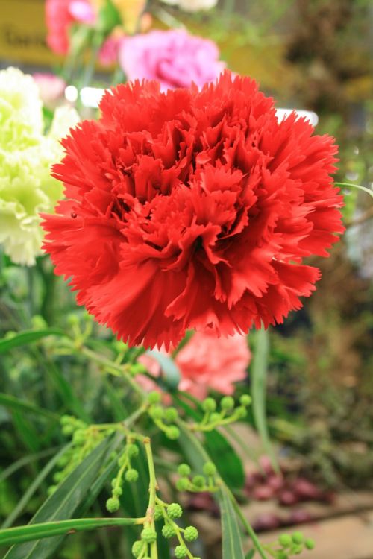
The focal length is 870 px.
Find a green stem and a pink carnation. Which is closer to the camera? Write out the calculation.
Green stem: at (112, 368), depth ≈ 30.6 cm
Pink carnation: at (205, 364), depth ≈ 38.6 cm
Comparison: 30.6 < 38.6
Closer to the camera: green stem
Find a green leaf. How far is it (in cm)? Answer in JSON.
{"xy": [261, 390], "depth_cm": 36.9}
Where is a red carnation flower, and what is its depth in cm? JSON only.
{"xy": [192, 211], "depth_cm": 23.3}
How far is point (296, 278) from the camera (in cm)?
23.6
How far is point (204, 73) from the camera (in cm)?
35.6
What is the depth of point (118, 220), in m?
0.234
